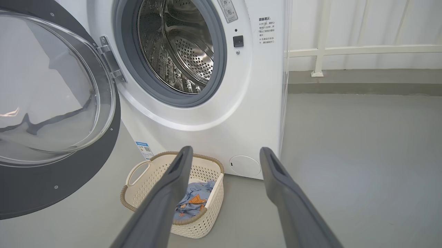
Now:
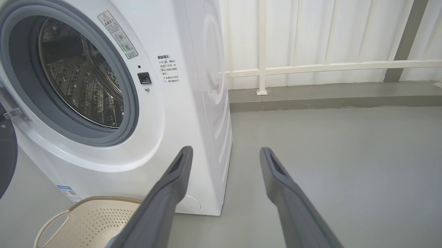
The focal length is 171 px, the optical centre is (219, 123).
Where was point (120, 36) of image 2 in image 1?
[225, 1]
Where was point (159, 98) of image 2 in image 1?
[247, 61]
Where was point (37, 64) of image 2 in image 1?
[135, 33]
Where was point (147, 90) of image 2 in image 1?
[238, 53]
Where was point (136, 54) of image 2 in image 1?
[236, 18]
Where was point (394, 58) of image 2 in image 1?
out of view
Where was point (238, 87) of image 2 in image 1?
[291, 68]
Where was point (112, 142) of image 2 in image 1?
[192, 103]
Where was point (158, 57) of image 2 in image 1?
[259, 19]
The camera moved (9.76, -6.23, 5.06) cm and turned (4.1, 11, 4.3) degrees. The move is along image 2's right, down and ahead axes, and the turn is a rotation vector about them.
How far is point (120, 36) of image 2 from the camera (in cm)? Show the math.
In image 1: (225, 1)
Lens distortion: small
Corrected for the turn = (225, 1) rotated by (-4.1, -11, -4.3) degrees = (184, 18)
Disparity in x = 184 − 120 = 64 px
Pixels from centre = 184 − 219 = -35 px
Depth = (focal length × move right − pixels from centre × move ahead) ÷ disparity = (171 × 9.76 − (-35) × 5.06) ÷ 64 = (1668.96 − (-177.1)) ÷ 64 = 1846.06 ÷ 64 = 28.8 cm
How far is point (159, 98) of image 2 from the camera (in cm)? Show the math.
In image 1: (247, 61)
Lens distortion: small
Corrected for the turn = (247, 61) rotated by (-4.1, -11, -4.3) degrees = (210, 74)
Disparity in x = 210 − 159 = 51 px
Pixels from centre = 210 − 219 = -9 px
Depth = (focal length × move right − pixels from centre × move ahead) ÷ disparity = (171 × 9.76 − (-9) × 5.06) ÷ 51 = (1668.96 − (-45.54)) ÷ 51 = 1714.5 ÷ 51 = 33.6 cm
